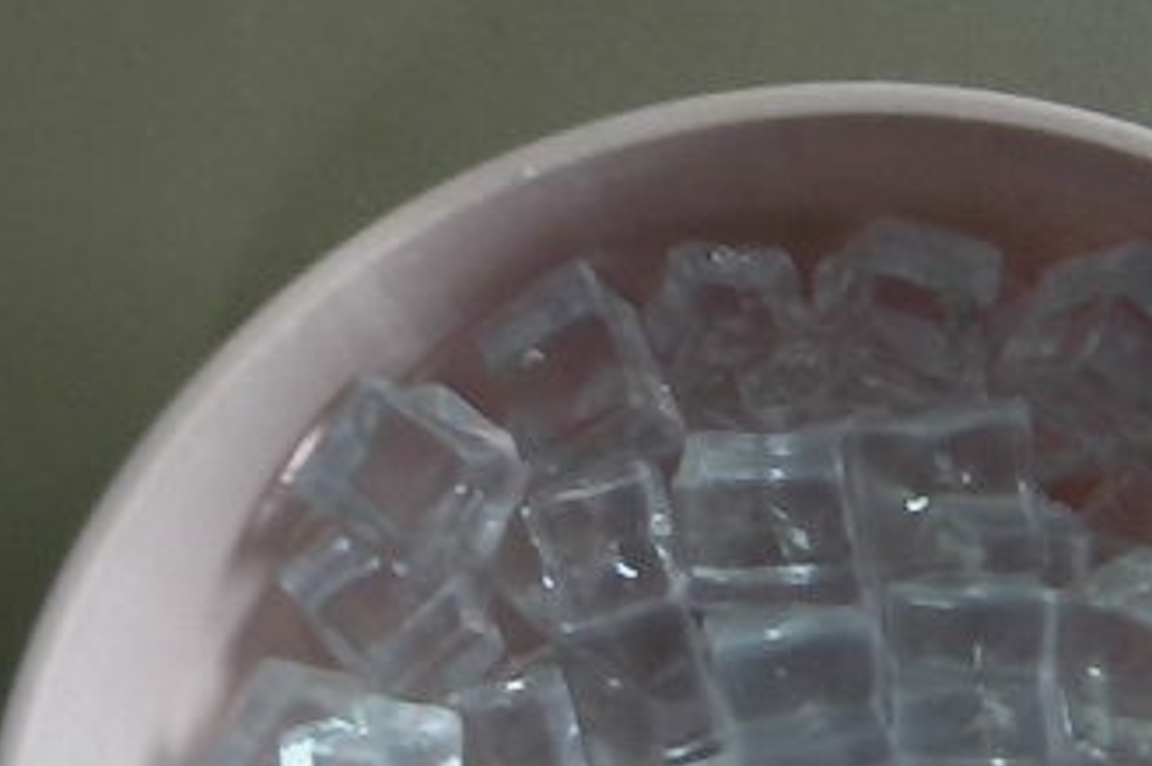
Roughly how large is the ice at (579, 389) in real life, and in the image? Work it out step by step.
Physical size ≈ 2.6 cm
Endpoints: (535, 286), (609, 456)
Apparent size = √((609 − 535)² + (456 − 286)²) = 185 px
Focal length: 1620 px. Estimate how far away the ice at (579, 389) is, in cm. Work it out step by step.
Distance = focal length × physical size ÷ apparent size = 1620 × 2.6 ÷ 185 = 22.8 cm
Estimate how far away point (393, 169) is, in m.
0.284
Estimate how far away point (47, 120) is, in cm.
28.5
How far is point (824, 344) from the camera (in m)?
0.231
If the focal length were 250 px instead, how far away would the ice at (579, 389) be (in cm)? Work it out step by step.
Distance = focal length × physical size ÷ apparent size = 250 × 2.6 ÷ 185 = 3.5 cm
